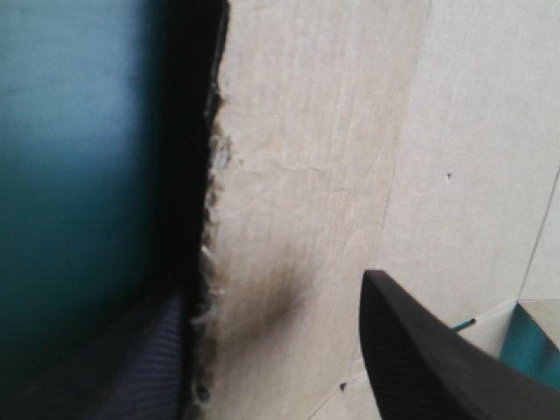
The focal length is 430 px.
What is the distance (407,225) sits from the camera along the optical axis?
0.601 feet

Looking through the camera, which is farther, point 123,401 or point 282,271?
point 282,271

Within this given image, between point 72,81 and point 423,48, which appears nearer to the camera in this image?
point 72,81

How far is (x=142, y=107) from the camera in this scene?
99 millimetres

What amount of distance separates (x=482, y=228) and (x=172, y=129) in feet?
0.61

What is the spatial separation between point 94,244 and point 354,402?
15.1cm

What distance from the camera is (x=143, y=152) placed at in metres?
0.10

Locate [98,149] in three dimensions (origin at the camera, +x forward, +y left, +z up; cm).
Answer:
(9.6, 3.9, 0.9)

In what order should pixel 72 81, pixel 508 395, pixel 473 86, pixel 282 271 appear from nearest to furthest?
pixel 508 395, pixel 72 81, pixel 282 271, pixel 473 86

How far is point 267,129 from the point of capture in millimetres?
108

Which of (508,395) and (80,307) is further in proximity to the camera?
(80,307)

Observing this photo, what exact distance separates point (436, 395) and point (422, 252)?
0.13m

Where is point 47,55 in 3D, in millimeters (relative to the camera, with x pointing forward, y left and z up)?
(85, 44, 26)

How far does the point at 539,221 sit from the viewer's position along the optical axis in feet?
0.90

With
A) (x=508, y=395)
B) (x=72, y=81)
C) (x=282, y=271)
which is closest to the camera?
(x=508, y=395)

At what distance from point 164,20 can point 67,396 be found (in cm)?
7.5

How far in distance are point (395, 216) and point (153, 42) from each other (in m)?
0.12

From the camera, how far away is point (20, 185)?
0.09m

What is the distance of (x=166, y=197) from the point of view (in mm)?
109

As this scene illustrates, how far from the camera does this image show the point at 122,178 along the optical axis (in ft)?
0.33

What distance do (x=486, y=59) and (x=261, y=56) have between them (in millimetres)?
123

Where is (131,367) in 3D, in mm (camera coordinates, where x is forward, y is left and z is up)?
(73, 24, -30)

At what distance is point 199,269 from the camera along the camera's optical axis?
0.10 meters
